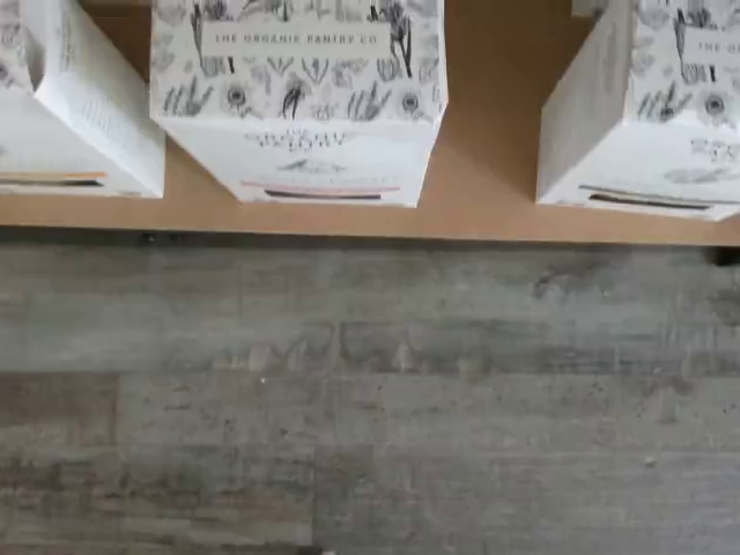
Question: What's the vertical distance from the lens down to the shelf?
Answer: About 46.4 centimeters

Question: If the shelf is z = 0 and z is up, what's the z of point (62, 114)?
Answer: About 15.2 centimeters

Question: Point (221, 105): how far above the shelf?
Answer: About 18.1 centimeters

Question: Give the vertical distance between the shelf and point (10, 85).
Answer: About 18.2 centimeters

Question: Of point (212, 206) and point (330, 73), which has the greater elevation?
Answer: Point (330, 73)

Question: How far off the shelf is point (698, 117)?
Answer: About 18.4 centimeters

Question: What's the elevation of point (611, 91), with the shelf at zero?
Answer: About 16.6 centimeters

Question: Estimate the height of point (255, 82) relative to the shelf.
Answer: About 18.2 centimeters

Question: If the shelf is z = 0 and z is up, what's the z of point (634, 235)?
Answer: About 0.0 centimeters

